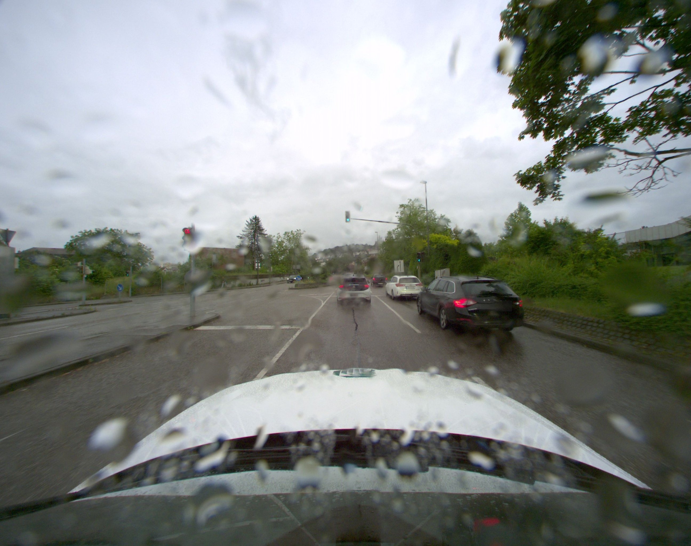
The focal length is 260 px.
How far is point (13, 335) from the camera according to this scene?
756cm

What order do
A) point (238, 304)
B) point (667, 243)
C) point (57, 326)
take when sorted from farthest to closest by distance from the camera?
1. point (238, 304)
2. point (57, 326)
3. point (667, 243)

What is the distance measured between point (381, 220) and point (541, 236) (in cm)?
1121

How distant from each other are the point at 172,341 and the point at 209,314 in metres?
3.43

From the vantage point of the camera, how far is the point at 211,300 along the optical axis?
18298 millimetres

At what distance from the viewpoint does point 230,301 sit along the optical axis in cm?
1602

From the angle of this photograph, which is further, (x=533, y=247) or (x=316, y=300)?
(x=533, y=247)

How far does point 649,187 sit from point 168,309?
63.7 feet

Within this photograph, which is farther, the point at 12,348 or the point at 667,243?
the point at 12,348

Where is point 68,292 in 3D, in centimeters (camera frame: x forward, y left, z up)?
(2603, 2843, -209)

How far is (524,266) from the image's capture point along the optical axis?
38.1 ft

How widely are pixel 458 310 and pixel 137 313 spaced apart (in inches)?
551

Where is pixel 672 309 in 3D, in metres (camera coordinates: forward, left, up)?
(4.66, -5.80, -0.67)

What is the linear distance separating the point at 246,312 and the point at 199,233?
377 cm

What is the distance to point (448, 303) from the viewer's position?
650 centimetres

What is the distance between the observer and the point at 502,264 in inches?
555

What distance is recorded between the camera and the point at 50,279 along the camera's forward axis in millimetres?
25852

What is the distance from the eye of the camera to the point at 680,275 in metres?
5.56

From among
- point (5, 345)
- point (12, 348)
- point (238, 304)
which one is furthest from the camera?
point (238, 304)

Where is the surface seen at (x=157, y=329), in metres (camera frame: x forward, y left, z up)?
(6.97, 5.21, -1.56)

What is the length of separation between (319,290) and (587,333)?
65.4ft

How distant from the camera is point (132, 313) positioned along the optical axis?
1211 cm
